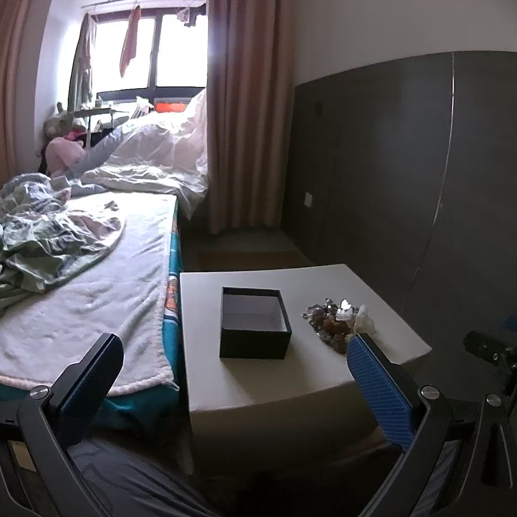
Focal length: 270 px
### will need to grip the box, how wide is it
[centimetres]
10.3

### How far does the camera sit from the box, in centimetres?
36.2

